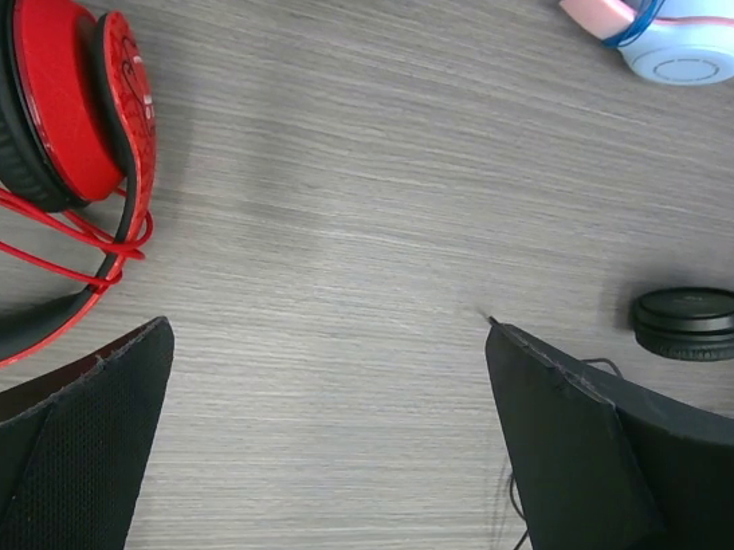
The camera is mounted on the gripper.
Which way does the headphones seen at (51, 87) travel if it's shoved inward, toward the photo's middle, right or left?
right
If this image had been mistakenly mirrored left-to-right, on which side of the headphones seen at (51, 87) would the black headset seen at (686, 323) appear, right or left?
left
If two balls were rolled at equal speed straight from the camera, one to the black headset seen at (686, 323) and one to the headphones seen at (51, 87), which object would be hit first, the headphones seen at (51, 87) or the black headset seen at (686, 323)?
the headphones
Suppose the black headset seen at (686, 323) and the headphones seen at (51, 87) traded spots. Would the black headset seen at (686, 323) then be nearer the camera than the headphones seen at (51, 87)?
yes
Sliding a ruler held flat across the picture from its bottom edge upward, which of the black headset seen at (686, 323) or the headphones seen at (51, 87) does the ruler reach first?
the black headset
